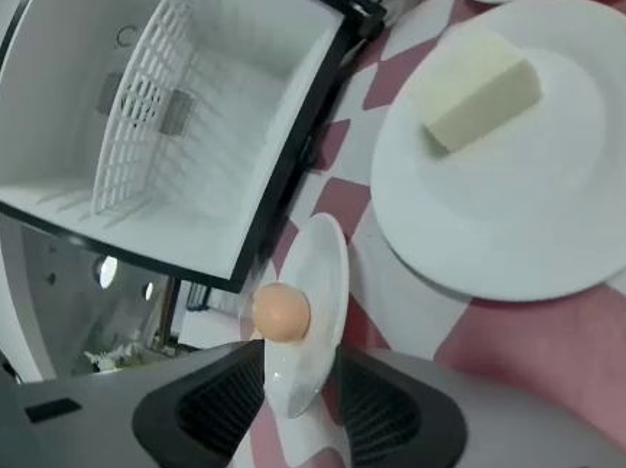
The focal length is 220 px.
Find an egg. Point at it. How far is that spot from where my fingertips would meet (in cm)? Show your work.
Where the fingertips would meet: pixel (282, 343), depth ≈ 10.7 cm
Egg: pixel (282, 315), depth ≈ 15.0 cm
Forward = object depth - fingertip depth = 15.0 - 10.7 = 4.3 cm
Right of the fingertips ≈ -0.2 cm
Down from the fingertips ≈ 0.0 cm
Total distance = √(forward² + right² + down²) = √(4.3² + (-0.2)² + 0.0²) = 4.3 cm
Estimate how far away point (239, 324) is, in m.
0.38
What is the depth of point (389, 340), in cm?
10.3
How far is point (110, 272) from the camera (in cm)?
281.1
